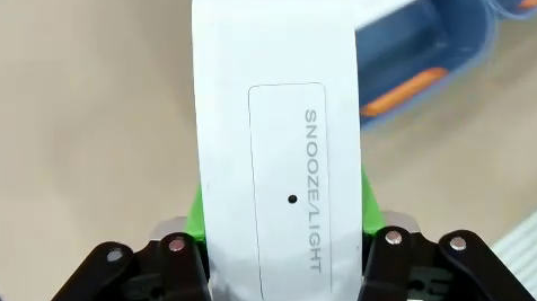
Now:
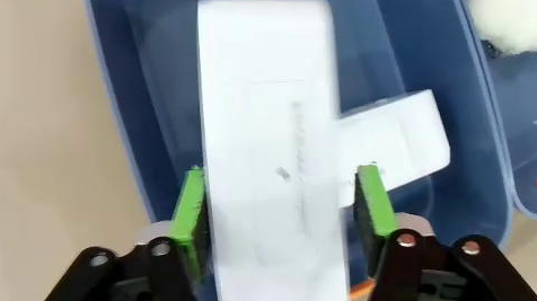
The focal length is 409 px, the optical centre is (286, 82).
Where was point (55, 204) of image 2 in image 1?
[168, 87]
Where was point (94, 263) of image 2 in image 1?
on the gripper
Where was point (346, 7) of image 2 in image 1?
out of view
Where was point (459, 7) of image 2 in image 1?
out of view
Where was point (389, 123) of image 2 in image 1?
out of view
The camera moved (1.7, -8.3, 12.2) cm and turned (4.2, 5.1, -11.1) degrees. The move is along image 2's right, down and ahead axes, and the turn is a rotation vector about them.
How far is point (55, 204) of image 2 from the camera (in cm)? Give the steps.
Match in image 1: (168, 87)
Lens distortion: too large to triangulate
Estimated depth ≈ 26.1 cm
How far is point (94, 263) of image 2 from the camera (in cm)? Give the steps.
Match in image 1: it moves with the camera, so can't triangulate
Estimated depth ≈ 9.4 cm
